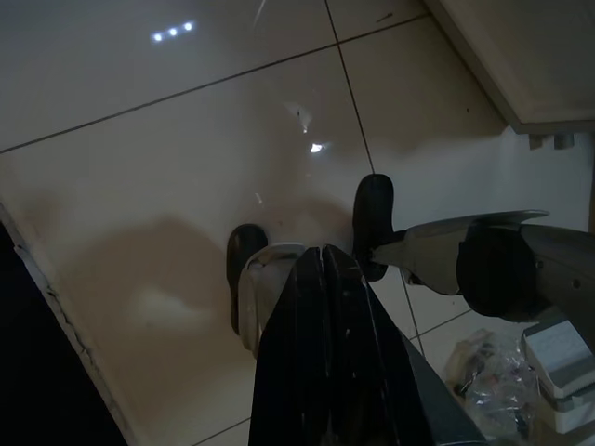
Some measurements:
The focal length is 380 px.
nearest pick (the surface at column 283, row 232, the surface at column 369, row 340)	The surface at column 369, row 340.
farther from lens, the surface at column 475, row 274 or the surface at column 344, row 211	The surface at column 344, row 211.
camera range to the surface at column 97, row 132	0.528 metres.
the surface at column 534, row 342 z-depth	0.736 metres.
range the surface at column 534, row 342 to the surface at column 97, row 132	0.850 metres.
